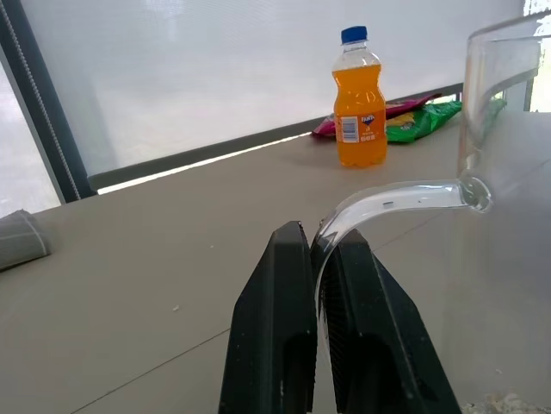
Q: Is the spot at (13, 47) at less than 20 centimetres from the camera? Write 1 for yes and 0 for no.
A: 0
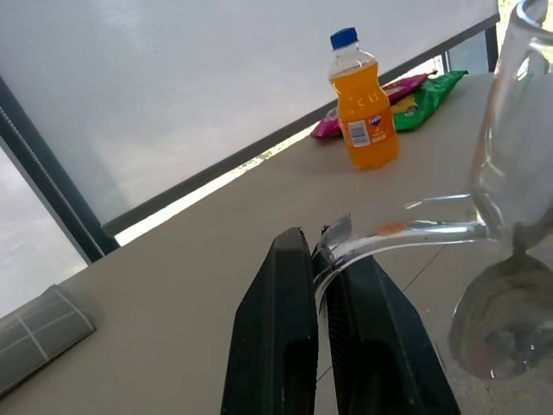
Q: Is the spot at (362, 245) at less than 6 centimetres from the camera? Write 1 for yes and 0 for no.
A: 0
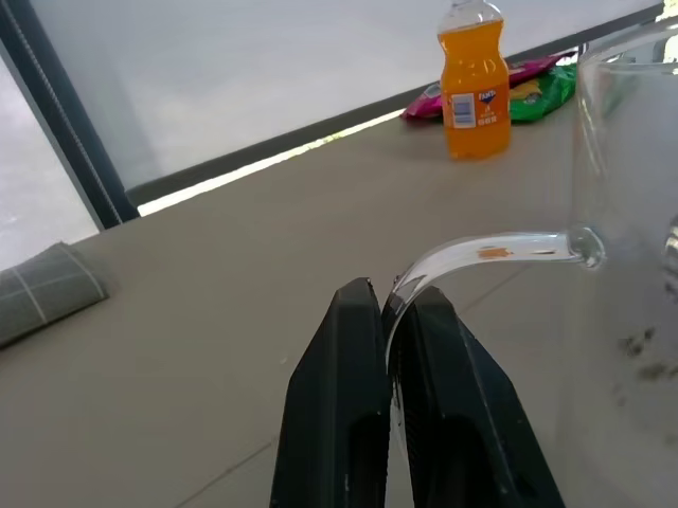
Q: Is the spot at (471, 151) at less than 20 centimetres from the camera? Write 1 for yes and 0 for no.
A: 0
